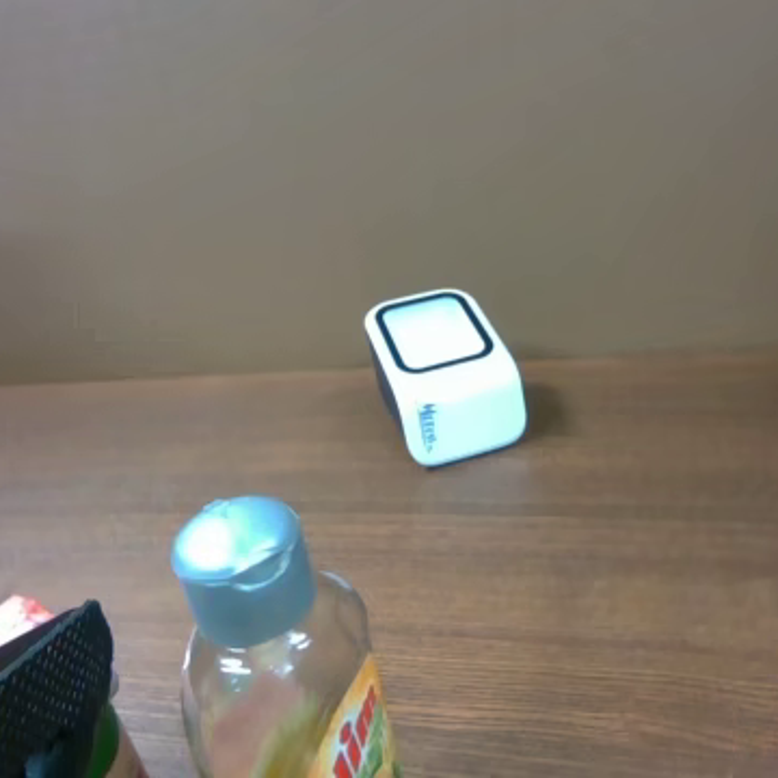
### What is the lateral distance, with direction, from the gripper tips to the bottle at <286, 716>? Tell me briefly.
Should be 4.1 centimetres to the left.

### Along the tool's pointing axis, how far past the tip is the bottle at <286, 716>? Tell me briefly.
5.3 centimetres forward.

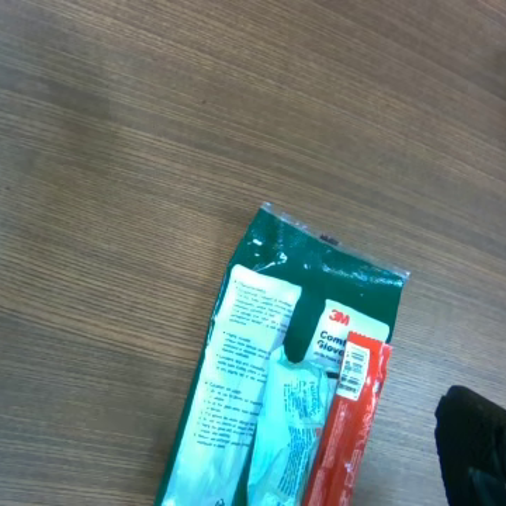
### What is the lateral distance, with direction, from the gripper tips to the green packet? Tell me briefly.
Should be 7.3 centimetres to the right.

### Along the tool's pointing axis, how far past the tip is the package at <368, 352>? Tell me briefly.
18.9 centimetres forward.

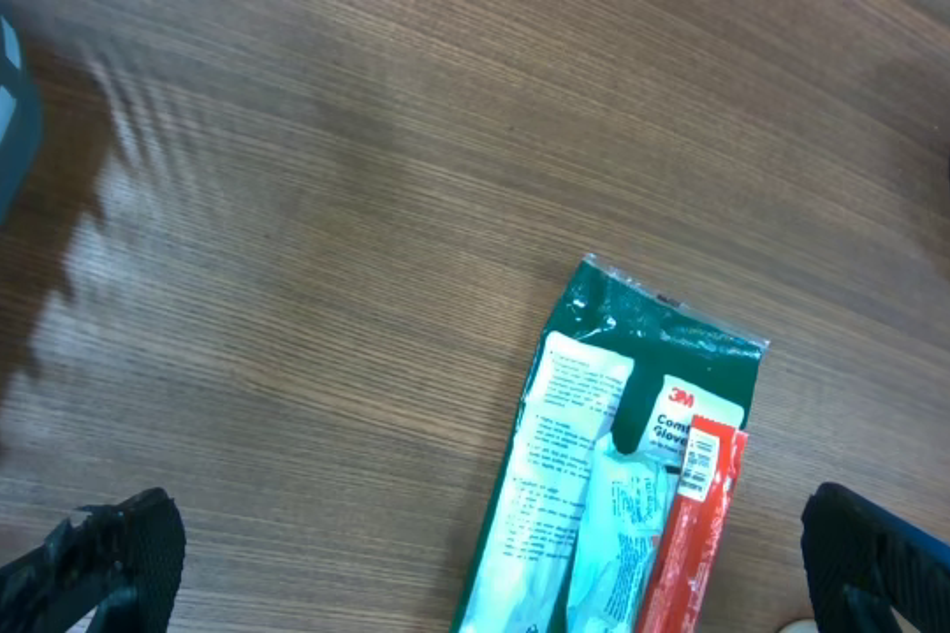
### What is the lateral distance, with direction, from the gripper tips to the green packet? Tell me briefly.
Should be 7.3 centimetres to the right.

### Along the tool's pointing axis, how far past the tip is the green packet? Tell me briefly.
20.1 centimetres forward.

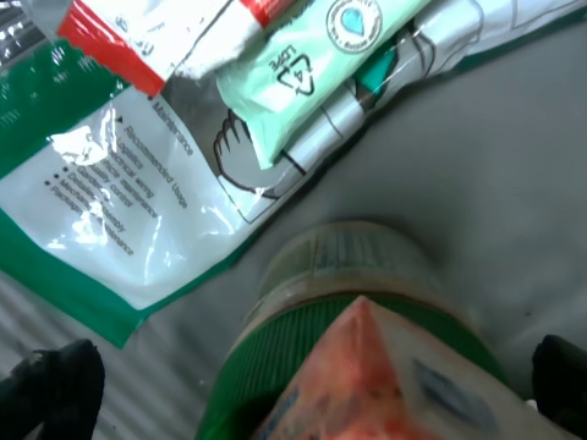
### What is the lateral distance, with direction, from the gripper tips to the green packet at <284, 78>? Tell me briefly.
Should be 1.0 centimetres to the left.

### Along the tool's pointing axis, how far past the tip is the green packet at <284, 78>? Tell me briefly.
3.1 centimetres forward.

